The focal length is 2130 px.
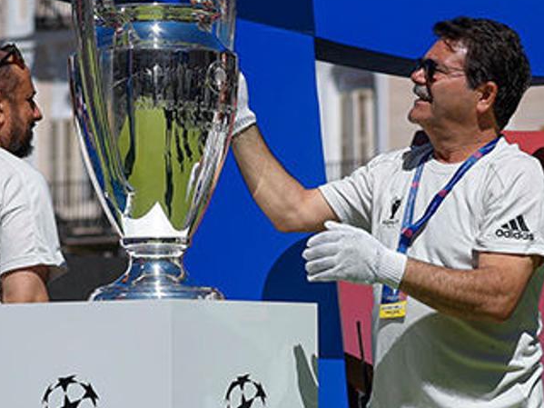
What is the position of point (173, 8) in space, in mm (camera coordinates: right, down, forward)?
(-183, -361, 3935)

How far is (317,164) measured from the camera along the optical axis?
5.54 metres

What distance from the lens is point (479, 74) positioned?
14.3 ft

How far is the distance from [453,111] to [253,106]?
1200mm

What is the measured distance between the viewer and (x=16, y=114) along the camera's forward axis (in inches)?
177

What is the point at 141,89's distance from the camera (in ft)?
12.6

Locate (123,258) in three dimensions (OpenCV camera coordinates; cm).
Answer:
(-68, 25, 980)

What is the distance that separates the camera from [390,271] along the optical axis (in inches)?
157

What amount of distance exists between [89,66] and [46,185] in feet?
2.08

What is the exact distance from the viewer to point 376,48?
5.74 meters

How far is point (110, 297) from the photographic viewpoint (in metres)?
3.79

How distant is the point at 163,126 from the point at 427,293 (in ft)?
1.99

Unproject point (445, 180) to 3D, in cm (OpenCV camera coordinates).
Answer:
(35, -5, 431)

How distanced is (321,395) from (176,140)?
1.65m

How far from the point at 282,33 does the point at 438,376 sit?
1592 millimetres

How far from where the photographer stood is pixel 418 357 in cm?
421

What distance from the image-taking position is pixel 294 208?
4.67 metres

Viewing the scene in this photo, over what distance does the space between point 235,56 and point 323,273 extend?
440mm

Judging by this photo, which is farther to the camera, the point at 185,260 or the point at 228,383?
the point at 185,260

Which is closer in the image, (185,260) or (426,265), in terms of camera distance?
(426,265)

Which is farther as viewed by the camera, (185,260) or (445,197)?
(185,260)
